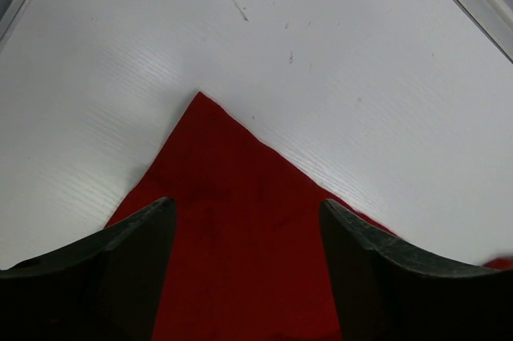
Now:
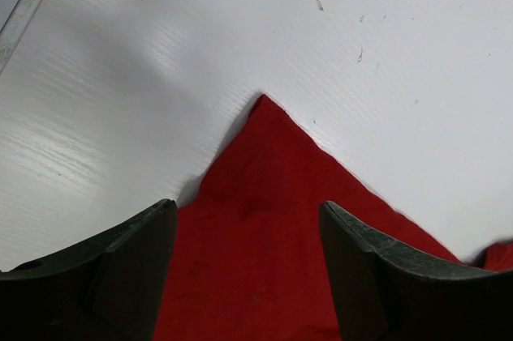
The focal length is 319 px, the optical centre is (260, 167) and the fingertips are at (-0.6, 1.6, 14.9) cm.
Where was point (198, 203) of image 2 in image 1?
[145, 190]
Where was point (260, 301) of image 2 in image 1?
[218, 297]
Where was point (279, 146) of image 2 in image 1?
[218, 138]
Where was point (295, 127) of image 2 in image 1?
[233, 122]
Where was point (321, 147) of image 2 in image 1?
[262, 141]
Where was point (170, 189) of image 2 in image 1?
[121, 175]
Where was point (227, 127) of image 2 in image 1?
[167, 120]
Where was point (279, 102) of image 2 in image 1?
[215, 99]
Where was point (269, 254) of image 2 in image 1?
[220, 245]
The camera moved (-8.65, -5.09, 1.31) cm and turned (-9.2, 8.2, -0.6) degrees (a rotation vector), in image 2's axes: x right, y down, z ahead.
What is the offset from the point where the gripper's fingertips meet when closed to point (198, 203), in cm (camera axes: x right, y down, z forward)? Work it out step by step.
In image 1: (145, 190)
Lens distortion: small
Without the rotation = (145, 190) rotated by (9.2, -8.2, 0.6) degrees = (90, 137)
Parallax in x = 90 - 198 = -108 px
Pixels from centre = 90 - 260 = -170 px
Depth = (focal length * move right - pixels from centre * move ahead) / parallax = (319 * (-8.65) - (-170) * 1.31) / (-108) = (-2759.35 - (-222.7)) / (-108) = -2536.65 / (-108) = 23.5 cm
Right of the camera = (x - centre x) * depth / focal length = (198 - 260) * 23.5 / 319 = -4.6 cm
Down from the camera = (y - centre y) * depth / focal length = (203 - 167) * 23.5 / 319 = 2.7 cm
From the fingertips = (right, down, depth) - fingertips = (-4.6, 2.7, 23.5) - (-0.6, 1.6, 14.9) = (-4.0, 1.1, 8.6) cm
Is that point where the fingertips would close? no
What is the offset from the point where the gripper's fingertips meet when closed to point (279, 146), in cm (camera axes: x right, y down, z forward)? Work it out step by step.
In image 1: (218, 138)
Lens distortion: small
Without the rotation = (218, 138) rotated by (9.2, -8.2, 0.6) degrees = (169, 83)
Parallax in x = 169 - 279 = -110 px
Pixels from centre = 169 - 260 = -91 px
Depth = (focal length * move right - pixels from centre * move ahead) / parallax = (319 * (-8.65) - (-91) * 1.31) / (-110) = (-2759.35 - (-119.21)) / (-110) = -2640.14 / (-110) = 24.0 cm
Right of the camera = (x - centre x) * depth / focal length = (279 - 260) * 24.0 / 319 = 1.4 cm
Down from the camera = (y - centre y) * depth / focal length = (146 - 167) * 24.0 / 319 = -1.6 cm
From the fingertips = (right, down, depth) - fingertips = (1.4, -1.6, 24.0) - (-0.6, 1.6, 14.9) = (2.0, -3.2, 9.1) cm
Is that point where the fingertips would close? no
